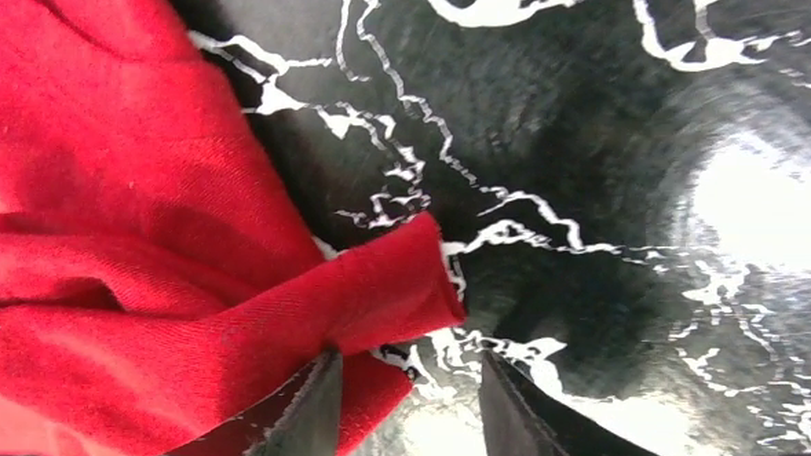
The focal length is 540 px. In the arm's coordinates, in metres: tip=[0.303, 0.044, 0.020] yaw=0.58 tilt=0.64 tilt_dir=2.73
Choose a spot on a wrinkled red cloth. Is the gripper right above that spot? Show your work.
Wrinkled red cloth: at (153, 285)
Going straight down, the gripper lands at: (422, 349)
Gap right in the image ≈ -0.053 m
Gap up in the image ≈ 0.026 m
Image right, in the arm's axes = (cos(yaw), sin(yaw)) = (cos(0.58), sin(0.58)) = (0.836, 0.548)
Image up, in the arm's axes = (-sin(yaw), cos(yaw)) = (-0.548, 0.836)
Move = gap right × image right + gap up × image up = -0.053 × (0.836, 0.548) + 0.026 × (-0.548, 0.836) = (-0.059, -0.007) m
Goal = tip + move = (0.303, 0.044) + (-0.059, -0.007) = (0.244, 0.037) m
Length of the move = √((-0.059)² + (-0.007)²) = 0.059 m
Lined up (within 0.02 m)? 0.059 ≥ 0.02, so no
